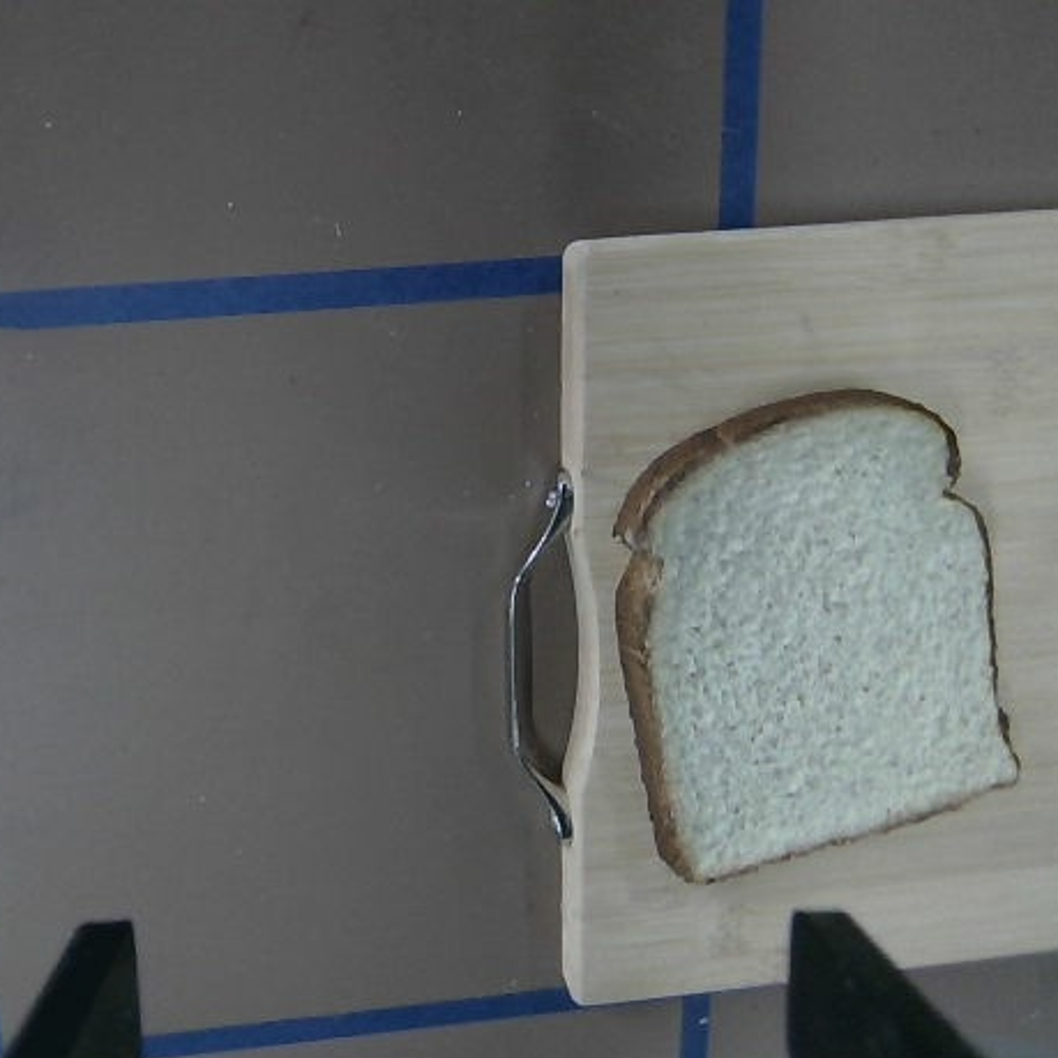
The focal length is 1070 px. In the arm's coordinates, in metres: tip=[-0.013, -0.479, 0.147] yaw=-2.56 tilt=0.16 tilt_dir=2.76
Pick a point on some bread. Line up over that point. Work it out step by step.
Bread: at (810, 644)
Where the gripper would land: (366, 621)
Gap right in the picture ≈ 0.125 m
Gap up in the picture ≈ -0.007 m
Picture right, in the arm's axes = (cos(yaw), sin(yaw)) = (cos(-2.56), sin(-2.56)) = (-0.836, -0.549)
Picture up, in the arm's axes = (-sin(yaw), cos(yaw)) = (0.549, -0.836)
Move = gap right × picture right + gap up × picture up = 0.125 × (-0.836, -0.549) + (-0.007) × (0.549, -0.836) = (-0.108, -0.063) m
Target = tip + move = (-0.013, -0.479) + (-0.108, -0.063) = (-0.121, -0.542) m
Length of the move = √((-0.108)² + (-0.063)²) = 0.125 m
Lined up already (within 0.02 m)? 0.125 ≥ 0.02, so no
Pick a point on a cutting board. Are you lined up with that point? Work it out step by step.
Cutting board: at (973, 316)
Where the gripper would land: (366, 621)
Gap right in the picture ≈ 0.166 m
Gap up in the picture ≈ 0.083 m
Picture right, in the arm's axes = (cos(yaw), sin(yaw)) = (cos(-2.56), sin(-2.56)) = (-0.836, -0.549)
Picture up, in the arm's axes = (-sin(yaw), cos(yaw)) = (0.549, -0.836)
Move = gap right × picture right + gap up × picture up = 0.166 × (-0.836, -0.549) + 0.083 × (0.549, -0.836) = (-0.093, -0.161) m
Target = tip + move = (-0.013, -0.479) + (-0.093, -0.161) = (-0.106, -0.640) m
Length of the move = √((-0.093)² + (-0.161)²) = 0.186 m
Lined up (within 0.02 m)? 0.186 ≥ 0.02, so no
